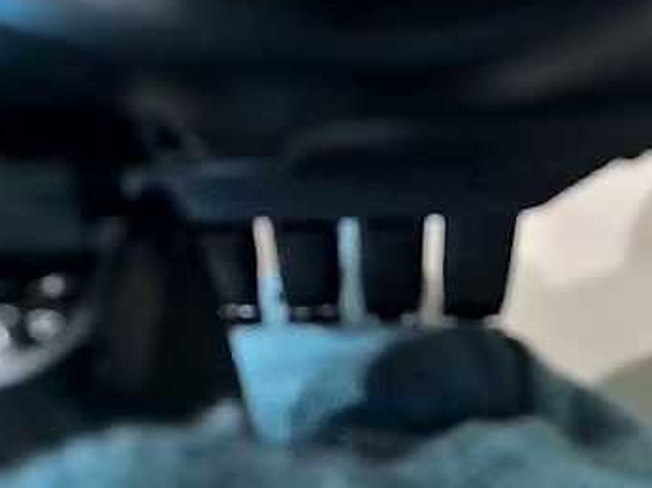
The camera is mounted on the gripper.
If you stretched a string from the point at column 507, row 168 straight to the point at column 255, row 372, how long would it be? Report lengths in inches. About 1.9 inches
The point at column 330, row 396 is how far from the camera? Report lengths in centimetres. About 8.2 centimetres
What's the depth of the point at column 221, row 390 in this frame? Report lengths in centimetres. About 7.4 centimetres
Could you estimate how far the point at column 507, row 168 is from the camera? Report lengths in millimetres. About 64 millimetres
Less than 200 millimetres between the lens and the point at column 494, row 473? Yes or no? Yes
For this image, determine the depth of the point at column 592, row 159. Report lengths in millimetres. About 63 millimetres
